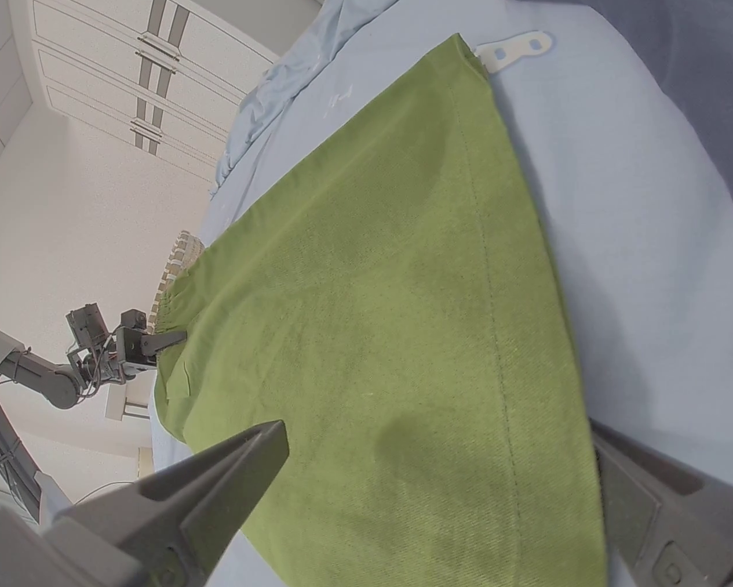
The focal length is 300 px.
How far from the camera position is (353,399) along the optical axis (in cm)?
11.8

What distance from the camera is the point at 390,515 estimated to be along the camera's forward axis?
0.084m

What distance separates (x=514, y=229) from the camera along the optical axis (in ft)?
0.299

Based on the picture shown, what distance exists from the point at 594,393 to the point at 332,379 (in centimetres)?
10.0

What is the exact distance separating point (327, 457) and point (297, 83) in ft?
2.208

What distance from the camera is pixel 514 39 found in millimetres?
122

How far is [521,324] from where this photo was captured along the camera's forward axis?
3.12 inches

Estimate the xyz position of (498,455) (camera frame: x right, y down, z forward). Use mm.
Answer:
(34, 44, 71)

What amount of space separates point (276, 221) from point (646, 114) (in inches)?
9.78

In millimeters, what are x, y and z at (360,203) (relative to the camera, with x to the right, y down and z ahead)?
(-3, -45, 149)

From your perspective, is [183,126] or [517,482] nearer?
[517,482]

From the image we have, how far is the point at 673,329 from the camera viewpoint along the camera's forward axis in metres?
0.051

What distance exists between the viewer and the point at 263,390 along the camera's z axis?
6.27 inches

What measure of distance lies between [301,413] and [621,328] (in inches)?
5.07

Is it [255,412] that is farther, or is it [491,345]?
[255,412]

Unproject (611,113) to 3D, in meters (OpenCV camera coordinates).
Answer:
(0.086, -0.065, 0.075)

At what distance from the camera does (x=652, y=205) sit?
0.199ft

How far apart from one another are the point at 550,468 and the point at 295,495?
4.02 inches

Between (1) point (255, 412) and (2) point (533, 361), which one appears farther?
(1) point (255, 412)

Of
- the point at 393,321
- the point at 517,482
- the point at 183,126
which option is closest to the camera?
the point at 517,482

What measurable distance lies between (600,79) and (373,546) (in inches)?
7.51

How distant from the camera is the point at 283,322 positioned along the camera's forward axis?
0.562 ft

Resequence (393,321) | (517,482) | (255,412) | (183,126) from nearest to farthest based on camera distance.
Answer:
(517,482)
(393,321)
(255,412)
(183,126)
